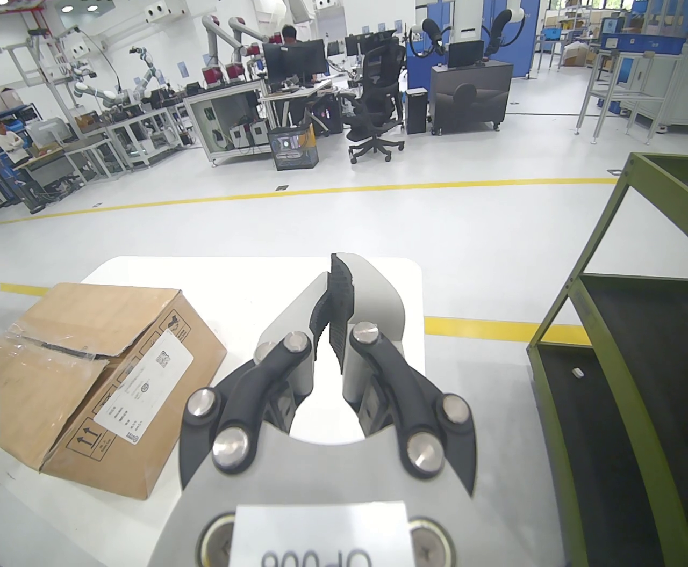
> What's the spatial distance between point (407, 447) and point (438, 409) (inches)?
0.7 inches
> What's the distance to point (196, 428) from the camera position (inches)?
2.5 inches
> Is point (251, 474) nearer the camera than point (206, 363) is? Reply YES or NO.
YES
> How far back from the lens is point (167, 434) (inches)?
9.9 inches
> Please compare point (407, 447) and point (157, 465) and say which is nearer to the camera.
point (407, 447)
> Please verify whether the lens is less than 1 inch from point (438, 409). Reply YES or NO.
NO
